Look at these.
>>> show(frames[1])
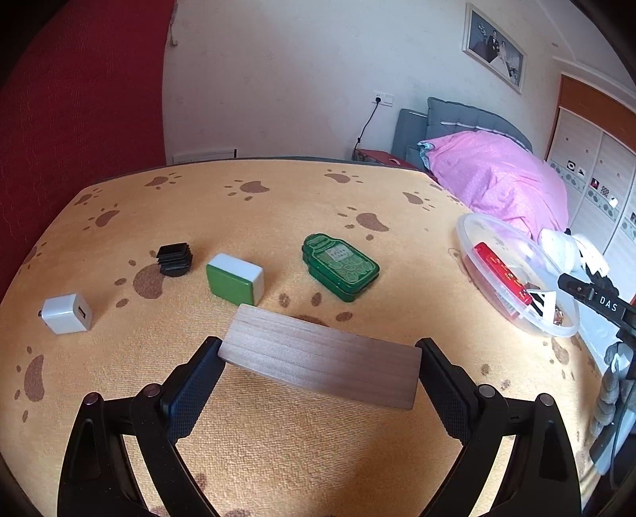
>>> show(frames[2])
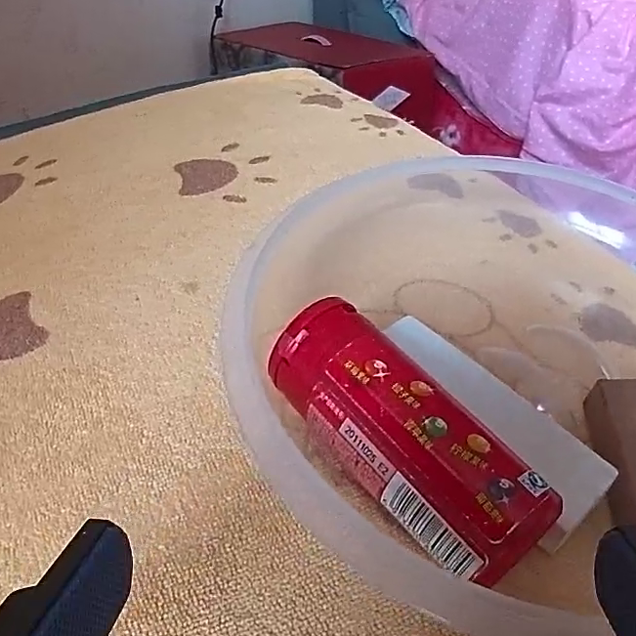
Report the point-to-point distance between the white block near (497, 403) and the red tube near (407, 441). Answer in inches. 2 inches.
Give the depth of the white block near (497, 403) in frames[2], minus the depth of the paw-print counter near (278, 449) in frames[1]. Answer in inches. 3 inches.
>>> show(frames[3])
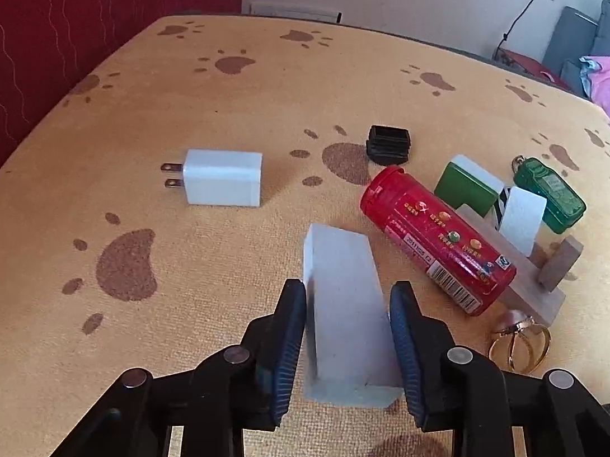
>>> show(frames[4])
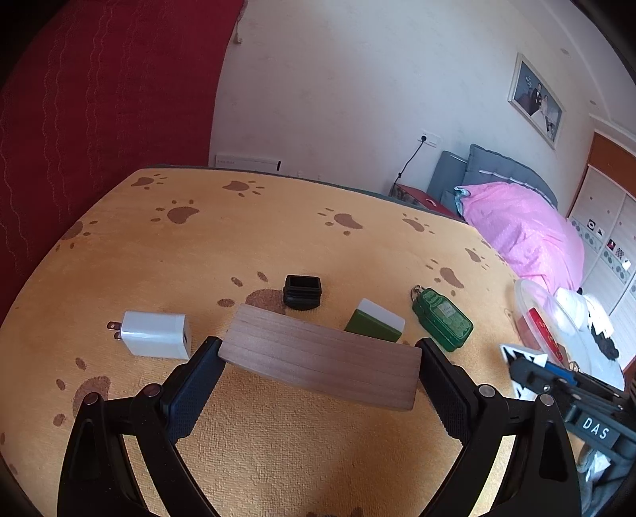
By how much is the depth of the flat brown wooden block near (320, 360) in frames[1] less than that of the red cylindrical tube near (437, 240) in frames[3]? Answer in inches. 3 inches.
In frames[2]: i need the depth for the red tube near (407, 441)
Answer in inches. 6 inches.
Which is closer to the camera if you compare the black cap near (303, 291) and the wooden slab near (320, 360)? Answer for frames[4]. The wooden slab.
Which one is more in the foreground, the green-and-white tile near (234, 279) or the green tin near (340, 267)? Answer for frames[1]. The green-and-white tile.
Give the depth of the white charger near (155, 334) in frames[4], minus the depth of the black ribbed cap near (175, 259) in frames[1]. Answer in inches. -2 inches.
